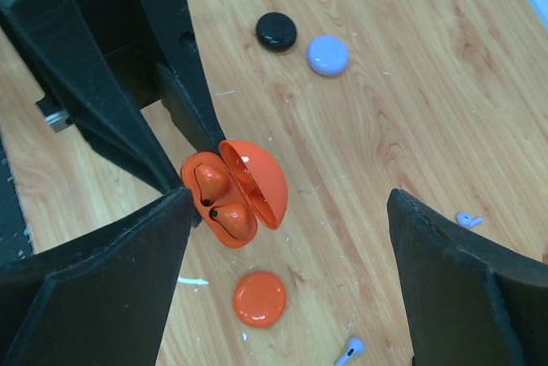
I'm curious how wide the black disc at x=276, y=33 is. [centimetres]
4.7 centimetres.
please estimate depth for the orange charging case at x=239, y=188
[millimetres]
185 millimetres.
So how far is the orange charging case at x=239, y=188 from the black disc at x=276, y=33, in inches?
11.9 inches.
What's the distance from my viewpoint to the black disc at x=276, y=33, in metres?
0.449 metres.
